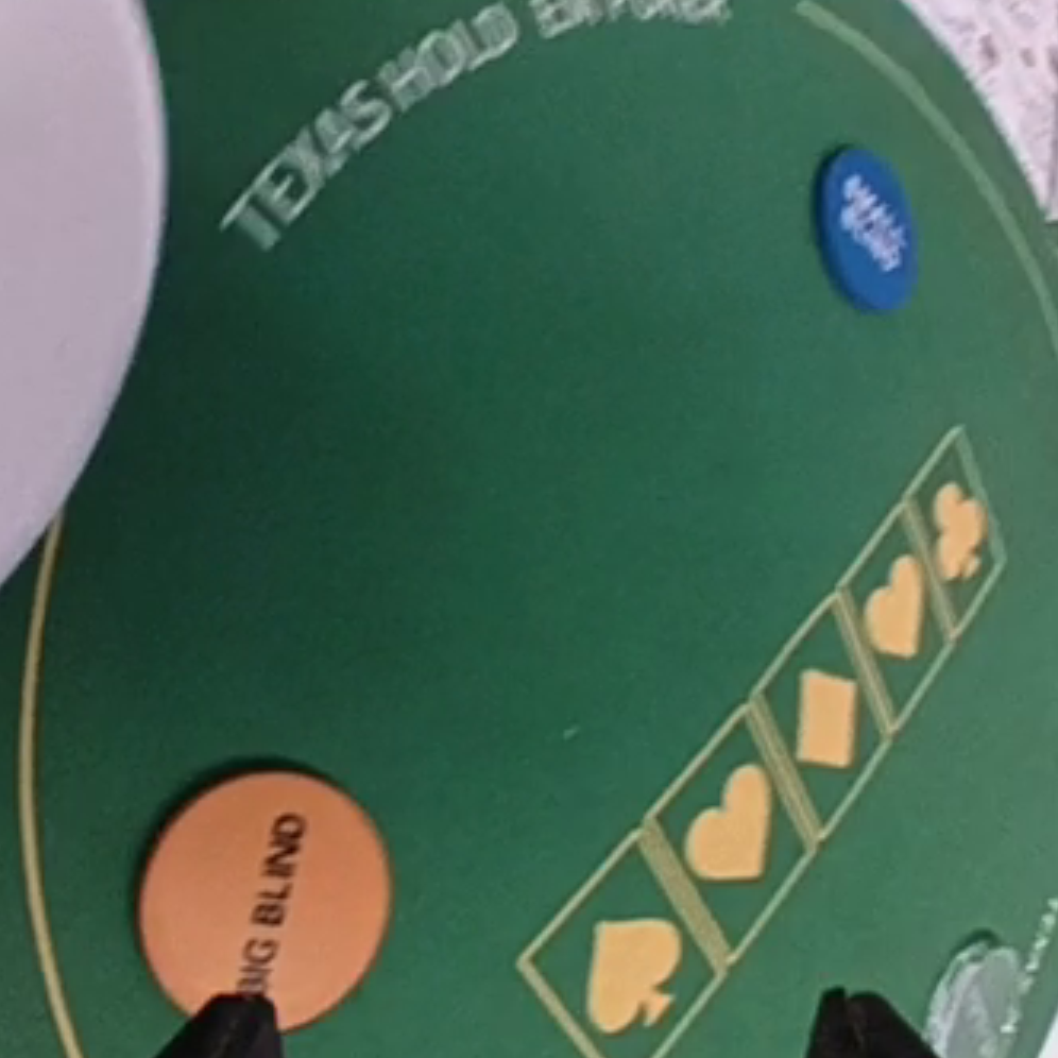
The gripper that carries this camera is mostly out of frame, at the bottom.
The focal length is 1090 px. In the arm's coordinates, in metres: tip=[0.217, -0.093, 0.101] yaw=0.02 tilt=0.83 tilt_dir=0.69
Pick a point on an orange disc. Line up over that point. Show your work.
Orange disc: at (269, 877)
Going straight down, the gripper lands at: (167, 824)
Gap right in the picture ≈ 0.019 m
Gap up in the picture ≈ -0.012 m
Picture right, in the arm's axes = (cos(yaw), sin(yaw)) = (cos(0.02), sin(0.02)) = (1.000, 0.020)
Picture up, in the arm's axes = (-sin(yaw), cos(yaw)) = (-0.020, 1.000)
Move = gap right × picture right + gap up × picture up = 0.019 × (1.000, 0.020) + (-0.012) × (-0.020, 1.000) = (0.019, -0.012) m
New position = tip + move = (0.217, -0.093) + (0.019, -0.012) = (0.236, -0.105) m
Distance to move = √(0.019² + (-0.012)²) = 0.022 m
Lined up before the move (within 0.02 m)? 0.022 ≥ 0.02, so no
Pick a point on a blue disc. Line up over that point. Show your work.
Blue disc: at (862, 202)
Going straight down, the gripper lands at: (167, 824)
Gap right in the picture ≈ 0.204 m
Gap up in the picture ≈ 0.146 m
Picture right, in the arm's axes = (cos(yaw), sin(yaw)) = (cos(0.02), sin(0.02)) = (1.000, 0.020)
Picture up, in the arm's axes = (-sin(yaw), cos(yaw)) = (-0.020, 1.000)
Move = gap right × picture right + gap up × picture up = 0.204 × (1.000, 0.020) + 0.146 × (-0.020, 1.000) = (0.201, 0.150) m
New position = tip + move = (0.217, -0.093) + (0.201, 0.150) = (0.418, 0.057) m
Distance to move = √(0.201² + 0.150²) = 0.251 m
Lined up before the move (within 0.02 m)? 0.251 ≥ 0.02, so no
